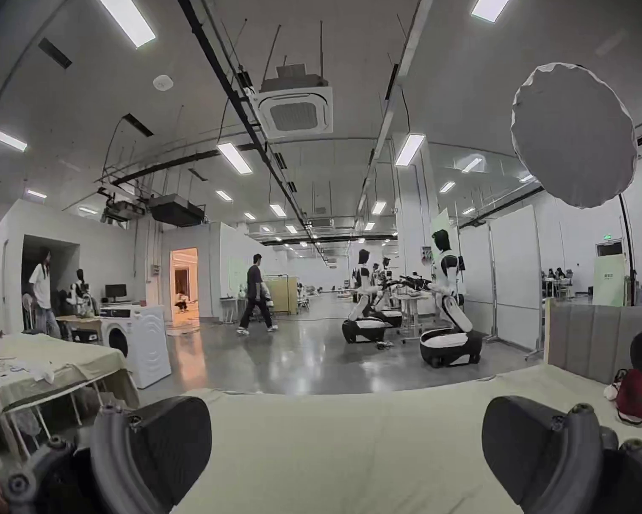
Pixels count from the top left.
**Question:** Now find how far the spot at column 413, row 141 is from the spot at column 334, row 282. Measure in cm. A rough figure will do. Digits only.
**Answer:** 540

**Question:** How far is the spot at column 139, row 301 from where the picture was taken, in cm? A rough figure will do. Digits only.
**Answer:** 612

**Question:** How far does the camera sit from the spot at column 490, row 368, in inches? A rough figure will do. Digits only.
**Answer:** 75

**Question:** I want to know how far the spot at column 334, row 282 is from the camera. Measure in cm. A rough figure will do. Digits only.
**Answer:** 815

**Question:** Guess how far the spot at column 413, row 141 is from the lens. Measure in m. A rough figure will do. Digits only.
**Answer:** 3.78

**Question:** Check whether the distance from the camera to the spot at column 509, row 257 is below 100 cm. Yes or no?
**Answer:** no

